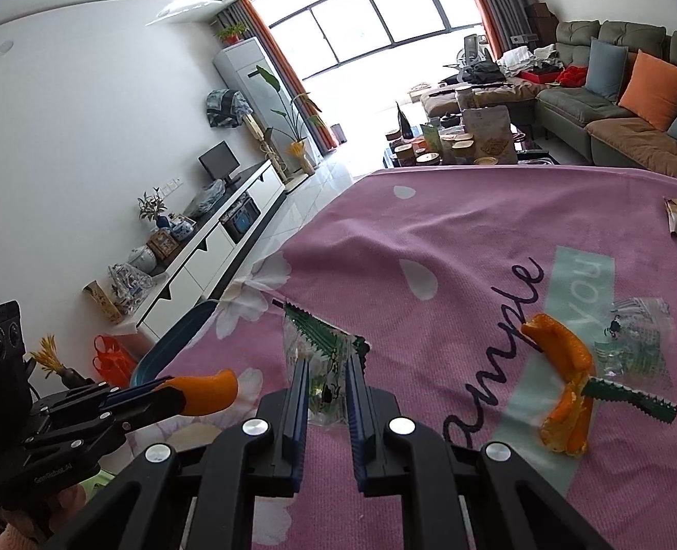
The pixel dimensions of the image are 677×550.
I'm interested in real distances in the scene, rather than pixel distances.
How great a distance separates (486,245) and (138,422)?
0.266m

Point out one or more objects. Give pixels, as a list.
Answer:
- clear plastic wrapper (322, 371)

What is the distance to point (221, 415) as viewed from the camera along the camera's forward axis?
202mm

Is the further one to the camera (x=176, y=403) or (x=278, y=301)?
(x=278, y=301)

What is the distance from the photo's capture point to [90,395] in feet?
0.509

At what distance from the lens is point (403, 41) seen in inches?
145.36

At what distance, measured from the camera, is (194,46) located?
249.5 centimetres

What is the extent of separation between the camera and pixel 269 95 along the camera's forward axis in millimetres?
2899

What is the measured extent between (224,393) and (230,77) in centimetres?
360.1

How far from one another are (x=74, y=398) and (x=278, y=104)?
3.415 meters

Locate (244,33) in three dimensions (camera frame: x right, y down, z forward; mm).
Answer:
(-1001, -2708, 2628)

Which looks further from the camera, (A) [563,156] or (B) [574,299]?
(A) [563,156]

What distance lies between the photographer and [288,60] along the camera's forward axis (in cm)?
300.0

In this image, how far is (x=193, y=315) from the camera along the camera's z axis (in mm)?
466

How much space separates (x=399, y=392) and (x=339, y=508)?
0.236ft

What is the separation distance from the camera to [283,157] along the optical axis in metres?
3.209

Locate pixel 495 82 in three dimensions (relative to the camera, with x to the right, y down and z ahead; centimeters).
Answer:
(128.5, -157.7, 198.7)

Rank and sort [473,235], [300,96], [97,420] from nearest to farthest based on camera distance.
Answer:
[97,420], [473,235], [300,96]
